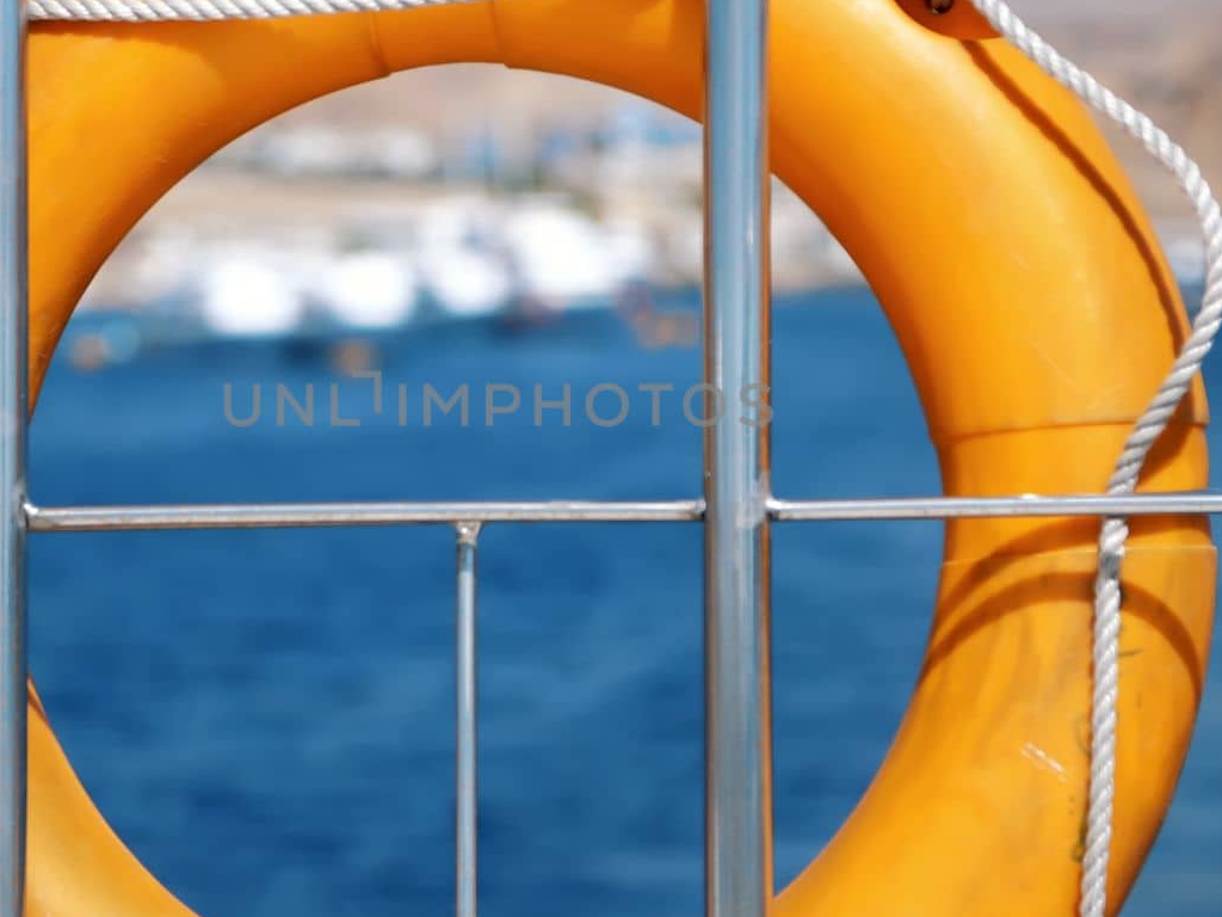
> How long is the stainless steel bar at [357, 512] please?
My estimate is 0.33 meters.
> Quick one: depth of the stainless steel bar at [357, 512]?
Roughly 1.46 meters from the viewpoint.
